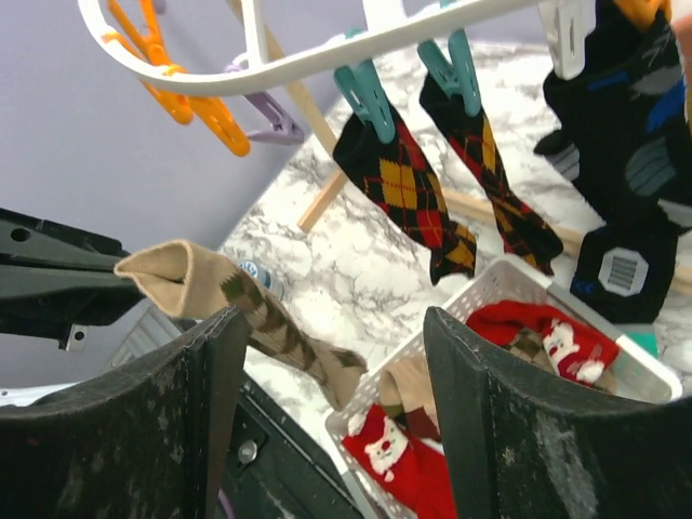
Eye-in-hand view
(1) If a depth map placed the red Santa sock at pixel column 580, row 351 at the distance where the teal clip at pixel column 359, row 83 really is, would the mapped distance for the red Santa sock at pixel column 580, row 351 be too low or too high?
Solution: too low
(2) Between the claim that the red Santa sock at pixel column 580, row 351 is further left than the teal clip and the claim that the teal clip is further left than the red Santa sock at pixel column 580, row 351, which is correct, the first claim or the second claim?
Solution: the second claim
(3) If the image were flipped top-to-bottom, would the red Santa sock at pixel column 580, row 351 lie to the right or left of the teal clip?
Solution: right
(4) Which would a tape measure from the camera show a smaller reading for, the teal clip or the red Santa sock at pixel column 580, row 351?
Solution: the teal clip
